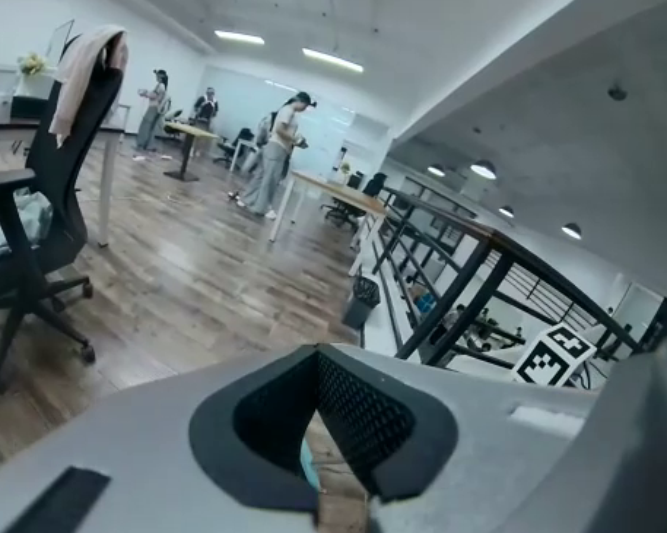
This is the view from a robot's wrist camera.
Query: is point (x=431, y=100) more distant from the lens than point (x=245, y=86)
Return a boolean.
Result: false
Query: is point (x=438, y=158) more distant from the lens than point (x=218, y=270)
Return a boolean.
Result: true
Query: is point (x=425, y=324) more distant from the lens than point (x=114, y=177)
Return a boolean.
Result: false
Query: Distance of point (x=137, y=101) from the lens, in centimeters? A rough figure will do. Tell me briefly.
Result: Point (x=137, y=101) is at a depth of 288 cm.
